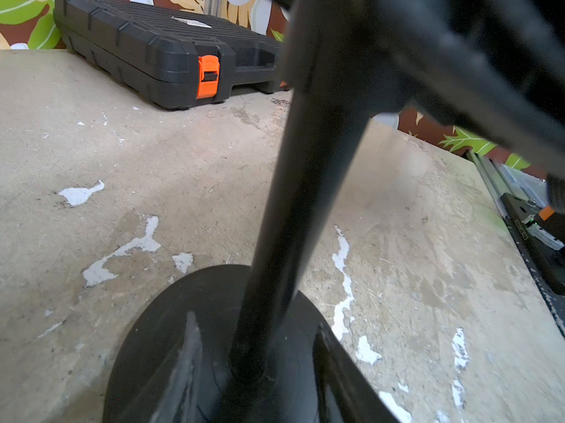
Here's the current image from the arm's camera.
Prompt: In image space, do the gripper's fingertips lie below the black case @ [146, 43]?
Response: Yes.

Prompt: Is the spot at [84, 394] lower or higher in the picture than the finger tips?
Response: The spot at [84, 394] is lower in the picture.

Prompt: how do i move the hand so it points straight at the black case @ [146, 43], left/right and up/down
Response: Jog 5.2 inches left and 4.4 inches up.

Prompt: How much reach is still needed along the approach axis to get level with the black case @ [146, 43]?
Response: 10.7 inches along the approach axis.

